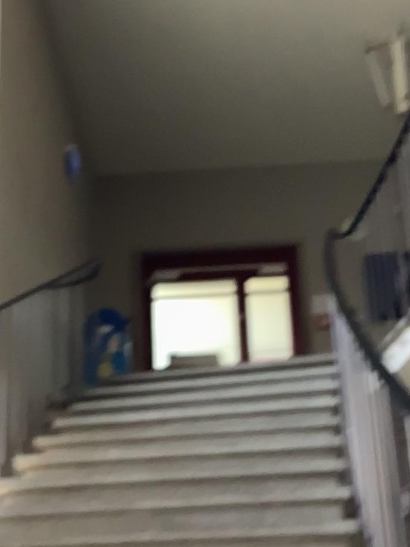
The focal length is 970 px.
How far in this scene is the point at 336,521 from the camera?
3.72m

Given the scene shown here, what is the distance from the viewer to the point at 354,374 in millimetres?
2958

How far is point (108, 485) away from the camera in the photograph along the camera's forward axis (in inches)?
168

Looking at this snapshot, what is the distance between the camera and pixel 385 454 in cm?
277

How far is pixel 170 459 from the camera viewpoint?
4.58m
